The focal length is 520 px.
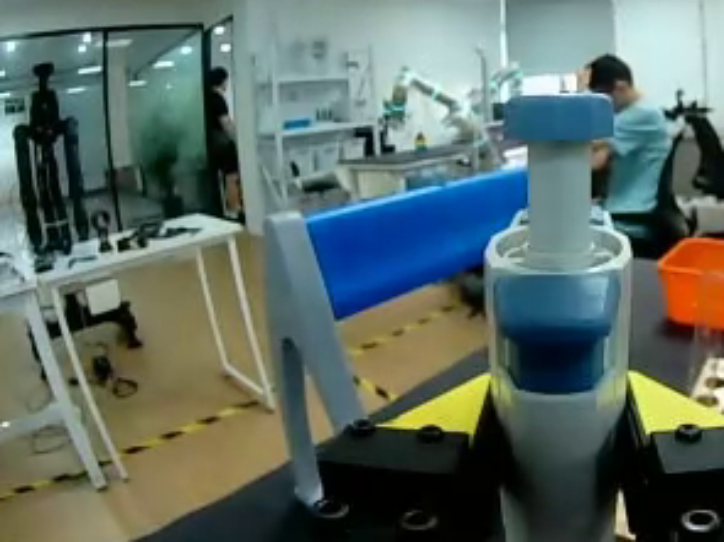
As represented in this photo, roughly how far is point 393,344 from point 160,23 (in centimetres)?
491.3

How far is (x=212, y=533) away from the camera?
428 millimetres

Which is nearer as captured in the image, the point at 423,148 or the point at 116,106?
the point at 423,148

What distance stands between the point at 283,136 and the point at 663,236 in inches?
140.35

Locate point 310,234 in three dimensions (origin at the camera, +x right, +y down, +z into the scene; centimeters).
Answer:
(-3.3, -2.2, 33.3)

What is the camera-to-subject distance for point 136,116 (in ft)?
17.735

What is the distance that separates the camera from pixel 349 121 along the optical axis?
521.2 cm

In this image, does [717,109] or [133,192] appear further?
[133,192]

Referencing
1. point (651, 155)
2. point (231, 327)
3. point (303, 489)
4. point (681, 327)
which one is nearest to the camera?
point (303, 489)

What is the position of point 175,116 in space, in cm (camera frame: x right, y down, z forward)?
(-230.6, -164.2, 572.6)

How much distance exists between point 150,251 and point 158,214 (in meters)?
4.498

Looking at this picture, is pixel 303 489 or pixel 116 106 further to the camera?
pixel 116 106

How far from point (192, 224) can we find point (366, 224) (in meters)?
1.787

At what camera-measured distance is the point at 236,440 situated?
1894mm

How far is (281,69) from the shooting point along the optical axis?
477.8 cm

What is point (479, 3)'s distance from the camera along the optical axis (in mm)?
5918

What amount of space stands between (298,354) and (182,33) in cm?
627.3

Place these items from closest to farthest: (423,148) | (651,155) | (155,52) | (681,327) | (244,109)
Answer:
1. (681,327)
2. (651,155)
3. (423,148)
4. (244,109)
5. (155,52)

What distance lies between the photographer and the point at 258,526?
1.430 feet

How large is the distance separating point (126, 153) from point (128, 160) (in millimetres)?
85

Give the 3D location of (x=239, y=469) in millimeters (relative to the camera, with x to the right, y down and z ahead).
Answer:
(-474, 687, 1717)

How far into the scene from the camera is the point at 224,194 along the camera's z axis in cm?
582.1

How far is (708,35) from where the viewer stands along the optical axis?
13.114ft
